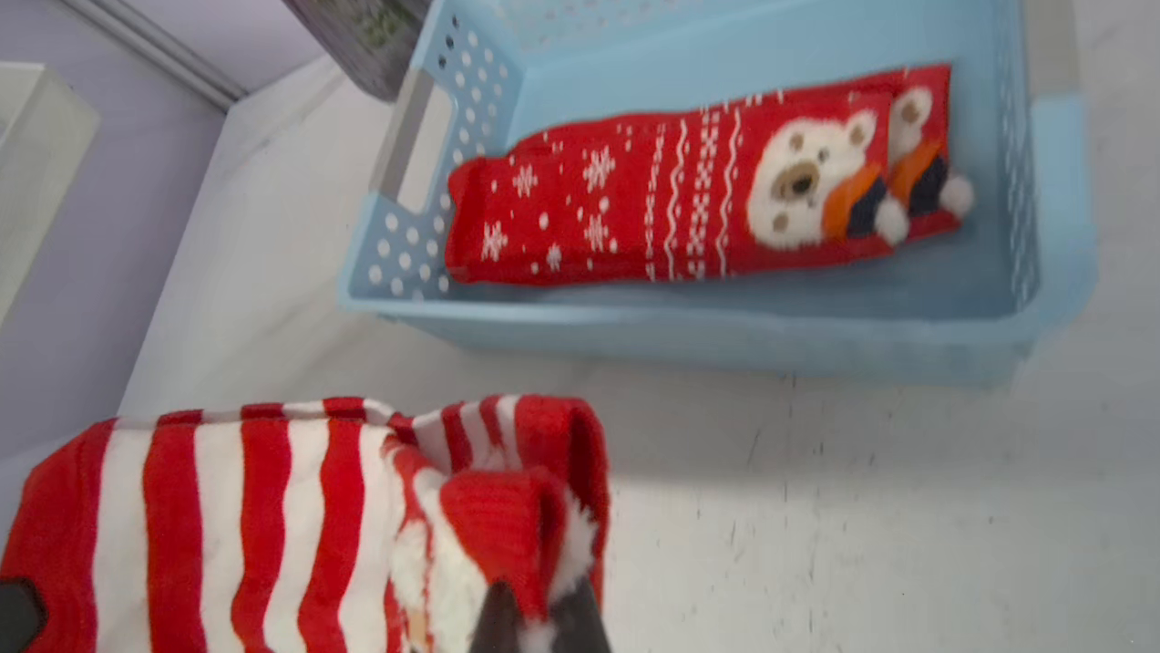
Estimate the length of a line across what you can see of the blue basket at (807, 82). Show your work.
Physical span ≈ 29.8 cm
Opposite edges: (393, 116), (1076, 61)
Span in the image = √((1076 − 393)² + (116 − 61)²) = 685 px
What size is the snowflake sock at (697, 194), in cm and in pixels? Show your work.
Physical span ≈ 22.5 cm
Opposite edges: (449, 235), (889, 164)
Span in the image = √((889 − 449)² + (235 − 164)²) = 446 px
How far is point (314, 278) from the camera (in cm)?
49.8
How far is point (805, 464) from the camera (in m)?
0.242
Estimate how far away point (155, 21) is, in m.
0.683
